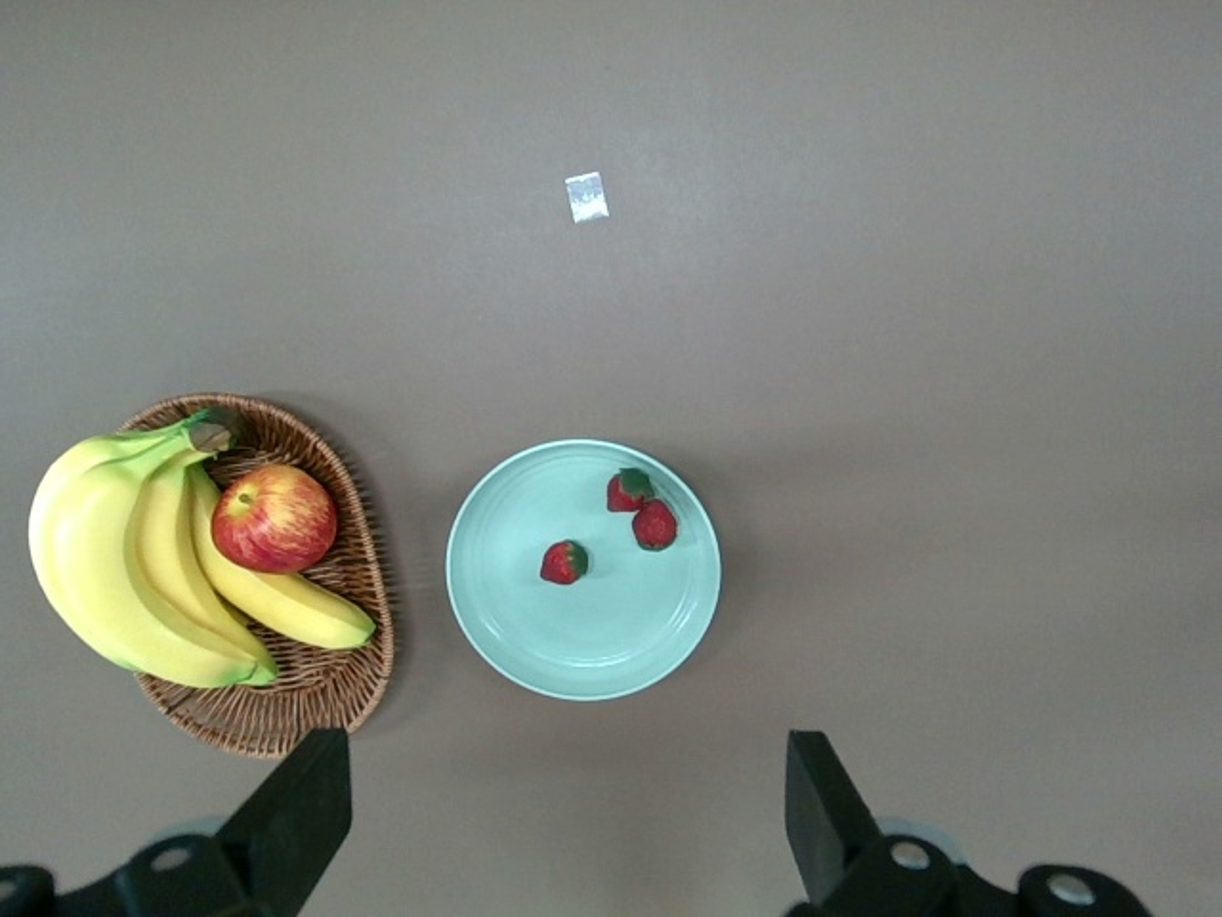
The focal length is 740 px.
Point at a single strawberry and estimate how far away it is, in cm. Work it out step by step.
Pixel: (566, 564)
Edge pixels: (542, 558), (587, 567)
Apparent span = √((587 - 542)² + (567 - 558)²) = 46 px
Actual span ≈ 3.3 cm
Depth = focal length · actual span / apparent span = 740 · 3.3 / 46 = 53.1 cm
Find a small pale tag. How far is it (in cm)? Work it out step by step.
Pixel: (589, 197)
Edge pixels: (582, 174), (591, 221)
Apparent span = √((591 - 582)² + (221 - 174)²) = 48 px
Actual span ≈ 3.2 cm
Depth = focal length · actual span / apparent span = 740 · 3.2 / 48 = 49.3 cm
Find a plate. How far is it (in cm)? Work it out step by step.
Pixel: (573, 644)
Edge pixels: (445, 570), (720, 570)
Apparent span = 720 - 445 = 275 px
Actual span ≈ 19.9 cm
Depth = focal length · actual span / apparent span = 740 · 19.9 / 275 = 53.5 cm
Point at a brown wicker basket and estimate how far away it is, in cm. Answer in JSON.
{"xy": [354, 648], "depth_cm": 56.3}
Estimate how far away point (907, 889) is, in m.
0.097
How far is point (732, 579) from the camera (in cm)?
56.0
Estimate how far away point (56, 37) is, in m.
0.498
